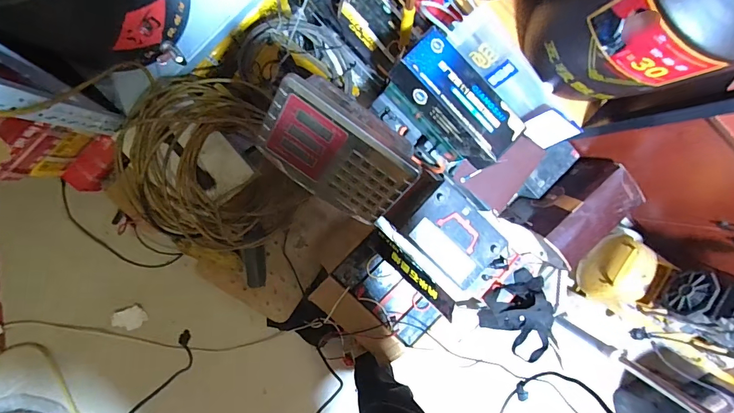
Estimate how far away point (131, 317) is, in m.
1.23
